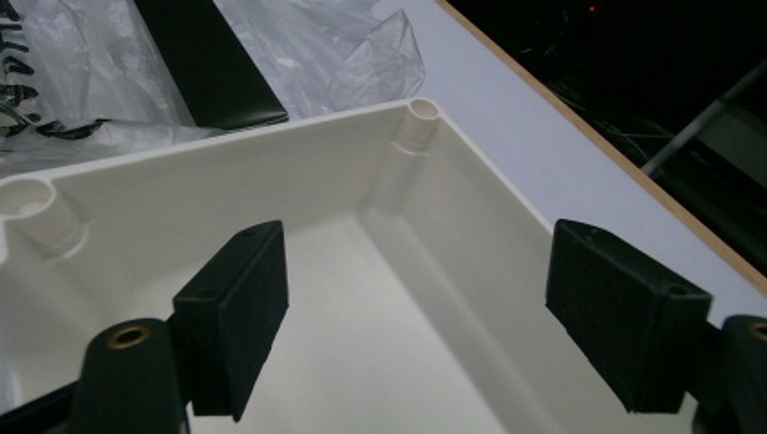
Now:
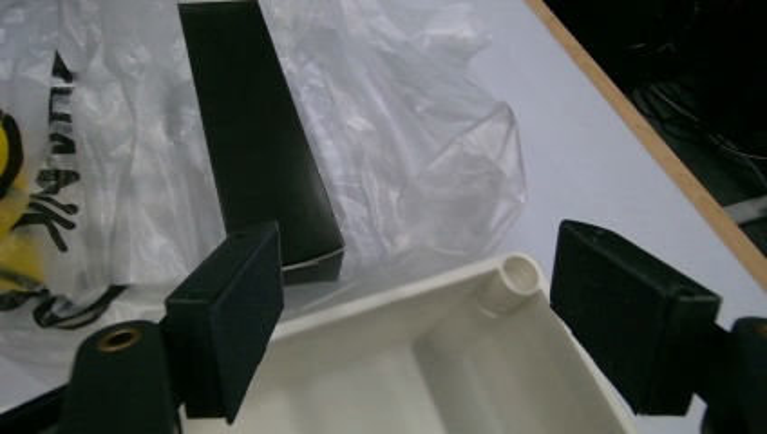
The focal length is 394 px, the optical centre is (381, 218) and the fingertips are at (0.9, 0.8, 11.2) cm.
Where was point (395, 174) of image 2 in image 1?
[322, 94]
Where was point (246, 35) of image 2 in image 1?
out of view
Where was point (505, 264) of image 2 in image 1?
[412, 104]
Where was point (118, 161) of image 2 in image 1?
[76, 74]
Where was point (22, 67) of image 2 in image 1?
out of view
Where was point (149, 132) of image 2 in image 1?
[100, 61]
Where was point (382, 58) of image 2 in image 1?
[301, 11]
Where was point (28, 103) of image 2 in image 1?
out of view
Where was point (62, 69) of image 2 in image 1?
[9, 10]
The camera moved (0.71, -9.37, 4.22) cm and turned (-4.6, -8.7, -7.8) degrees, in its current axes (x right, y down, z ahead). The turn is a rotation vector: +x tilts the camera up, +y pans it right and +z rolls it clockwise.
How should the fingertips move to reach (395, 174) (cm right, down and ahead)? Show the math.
In image 1: (322, 94)
Lens distortion: small
Without the rotation = (322, 94) rotated by (4.6, 8.7, 7.8) degrees = (401, 56)
Disparity in y = 56 − 174 = -118 px
Pixels from centre = 56 − 218 = -162 px
Depth = (focal length × move down − pixels from centre × move ahead) ÷ disparity = (394 × (-9.37) − (-162) × 4.22) ÷ (-118) = (-3691.78 − (-683.64)) ÷ (-118) = -3008.14 ÷ (-118) = 25.5 cm
Right of the camera = (x − centre x) × depth ÷ focal length = (395 − 381) × 25.5 ÷ 394 = 0.9 cm
Down from the camera = (y − centre y) × depth ÷ focal length = (174 − 218) × 25.5 ÷ 394 = -2.8 cm
Offset = (right, down, depth) − fingertips = (0.9, -2.8, 25.5) − (0.9, 0.8, 11.2) = (0.0, -3.6, 14.3) cm
Between the fingers? no
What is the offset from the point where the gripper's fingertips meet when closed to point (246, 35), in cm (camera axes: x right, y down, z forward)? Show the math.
In image 1: out of view, so can't triangulate
Estimated depth ≈ 22.9 cm
Right of the camera = (x − centre x) × depth ÷ focal length = (246 − 381) × 22.9 ÷ 394 = -7.8 cm
Down from the camera = (y − centre y) × depth ÷ focal length = (35 − 218) × 22.9 ÷ 394 = -10.6 cm
Offset = (right, down, depth) − fingertips = (-7.8, -10.6, 22.9) − (0.9, 0.8, 11.2) = (-8.7, -11.4, 11.7) cm
Between the fingers? no
